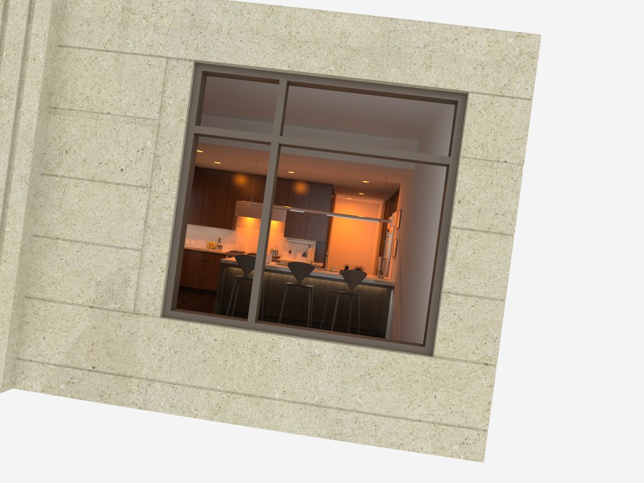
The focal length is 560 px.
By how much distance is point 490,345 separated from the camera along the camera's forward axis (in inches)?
179

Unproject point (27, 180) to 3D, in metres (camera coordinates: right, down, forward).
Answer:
(-2.46, -0.51, 4.66)

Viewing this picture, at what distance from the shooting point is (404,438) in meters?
4.58

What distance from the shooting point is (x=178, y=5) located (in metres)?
4.71

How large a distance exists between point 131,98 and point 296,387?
9.23 feet

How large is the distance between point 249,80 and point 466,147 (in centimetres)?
196

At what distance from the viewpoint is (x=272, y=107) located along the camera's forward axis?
7.04 meters

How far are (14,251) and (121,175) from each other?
3.55 ft

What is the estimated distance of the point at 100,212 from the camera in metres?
4.76

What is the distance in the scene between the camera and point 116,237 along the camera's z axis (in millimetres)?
4746

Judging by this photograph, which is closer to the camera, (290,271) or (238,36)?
(238,36)

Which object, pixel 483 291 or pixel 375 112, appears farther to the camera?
pixel 375 112

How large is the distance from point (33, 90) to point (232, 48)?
1.70 m

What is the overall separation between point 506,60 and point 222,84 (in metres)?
3.13

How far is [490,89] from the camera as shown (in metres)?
4.55

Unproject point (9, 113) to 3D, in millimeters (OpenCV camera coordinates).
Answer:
(-2620, -1074, 4679)

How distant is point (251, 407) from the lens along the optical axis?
4.65 metres

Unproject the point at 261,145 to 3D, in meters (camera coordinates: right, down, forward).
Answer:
(-0.87, -1.39, 8.09)

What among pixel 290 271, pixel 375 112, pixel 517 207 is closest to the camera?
pixel 517 207

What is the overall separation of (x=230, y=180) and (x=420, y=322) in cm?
709

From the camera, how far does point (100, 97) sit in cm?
477

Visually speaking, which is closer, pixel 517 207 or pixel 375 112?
pixel 517 207

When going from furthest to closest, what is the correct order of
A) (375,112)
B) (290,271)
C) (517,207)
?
(290,271) → (375,112) → (517,207)
